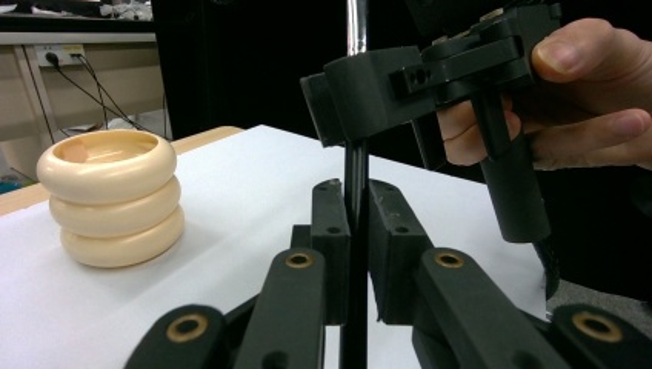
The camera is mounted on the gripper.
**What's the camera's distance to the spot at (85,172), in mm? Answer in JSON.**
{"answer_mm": 246}

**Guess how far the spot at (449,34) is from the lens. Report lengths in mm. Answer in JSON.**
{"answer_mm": 179}

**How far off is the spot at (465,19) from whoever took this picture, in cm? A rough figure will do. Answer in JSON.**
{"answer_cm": 17}

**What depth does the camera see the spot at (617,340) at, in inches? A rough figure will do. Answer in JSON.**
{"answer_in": 2}

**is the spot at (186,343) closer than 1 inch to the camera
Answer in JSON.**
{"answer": false}

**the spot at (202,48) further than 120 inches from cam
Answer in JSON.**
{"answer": false}

